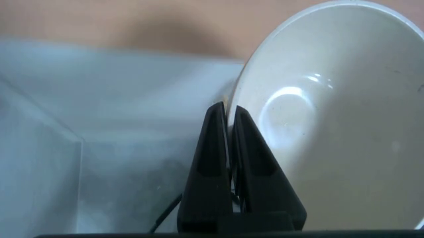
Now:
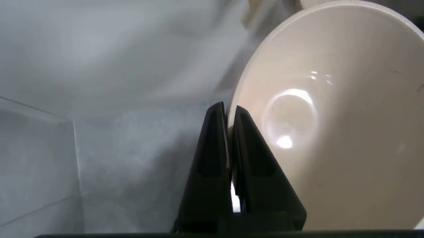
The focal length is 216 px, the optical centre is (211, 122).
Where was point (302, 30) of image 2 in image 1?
moved
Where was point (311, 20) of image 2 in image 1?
moved
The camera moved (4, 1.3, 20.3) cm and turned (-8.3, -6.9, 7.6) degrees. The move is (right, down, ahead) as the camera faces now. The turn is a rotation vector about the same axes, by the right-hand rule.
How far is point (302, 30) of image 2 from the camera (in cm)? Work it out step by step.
Match in image 1: it moved, so can't triangulate
Depth: about 13.0 cm
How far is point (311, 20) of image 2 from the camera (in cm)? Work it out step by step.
Match in image 1: it moved, so can't triangulate
Depth: about 12.4 cm
